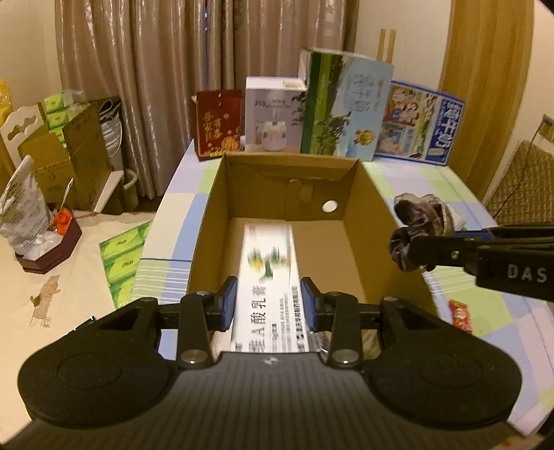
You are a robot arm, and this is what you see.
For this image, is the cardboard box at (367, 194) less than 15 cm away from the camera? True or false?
False.

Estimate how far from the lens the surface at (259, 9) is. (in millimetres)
Estimated at 1066 mm.

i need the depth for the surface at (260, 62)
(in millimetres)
1269 mm, roughly.

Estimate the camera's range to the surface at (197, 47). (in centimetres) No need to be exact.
Maybe 114 cm.

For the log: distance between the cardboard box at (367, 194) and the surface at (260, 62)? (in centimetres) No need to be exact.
About 126 cm, straight-line.

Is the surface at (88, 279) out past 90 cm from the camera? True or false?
False.

